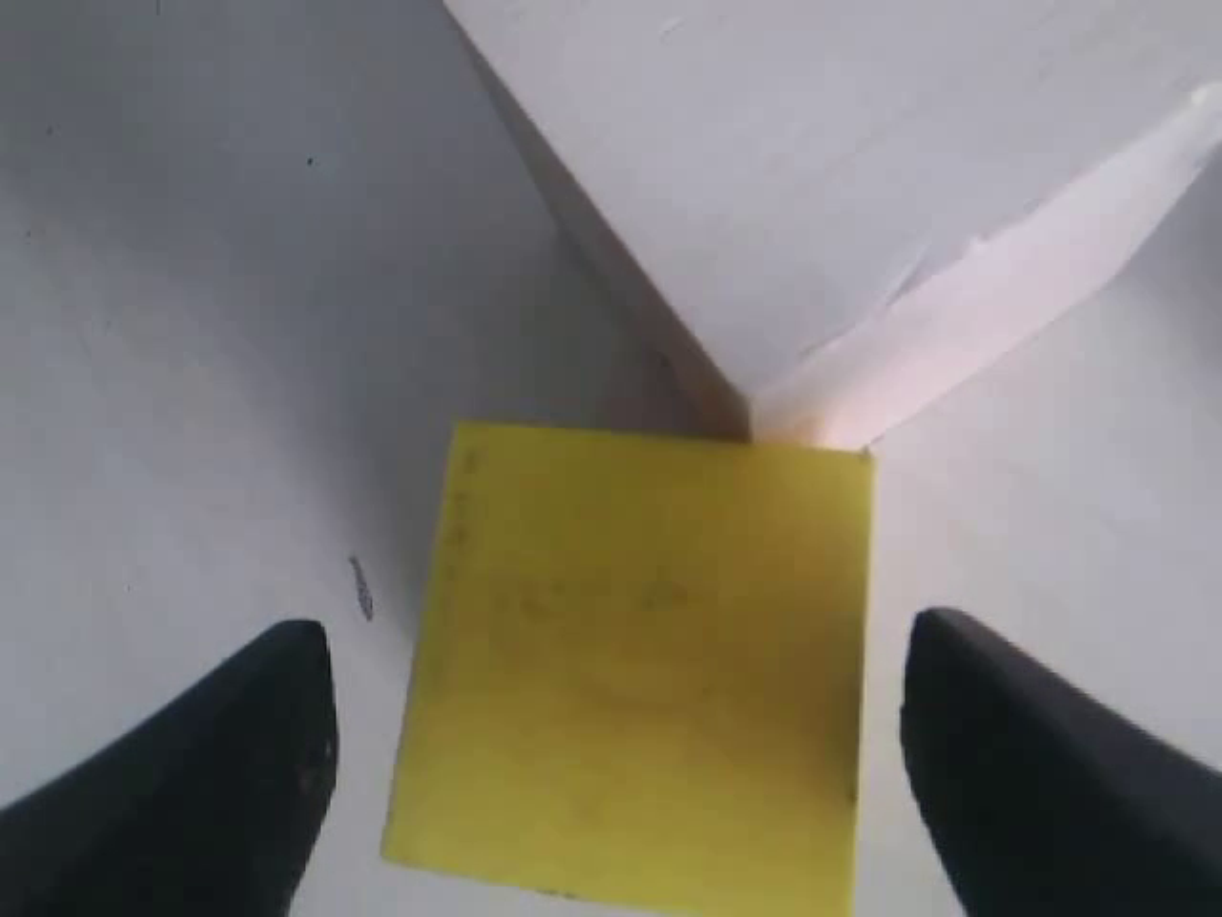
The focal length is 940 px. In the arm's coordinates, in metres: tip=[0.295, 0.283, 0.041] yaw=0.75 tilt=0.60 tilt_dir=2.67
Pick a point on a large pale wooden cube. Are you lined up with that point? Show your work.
Large pale wooden cube: at (837, 199)
Spot straight below the gripper: (620, 687)
Gap right in the picture: about 0.029 m
Gap up in the picture: about 0.058 m
Picture right, in the arm's axes = (cos(yaw), sin(yaw)) = (cos(0.75), sin(0.75)) = (0.732, 0.682)
Picture up, in the arm's axes = (-sin(yaw), cos(yaw)) = (-0.682, 0.732)
Move = gap right * picture right + gap up * picture up = 0.029 * (0.732, 0.682) + 0.058 * (-0.682, 0.732) = (-0.018, 0.062) m
New position = tip + move = (0.295, 0.283) + (-0.018, 0.062) = (0.277, 0.345) m
Length of the move = sqrt((-0.018)^2 + 0.062^2) = 0.065 m
Lined up (within 0.02 m)? 0.065 >= 0.02, so no
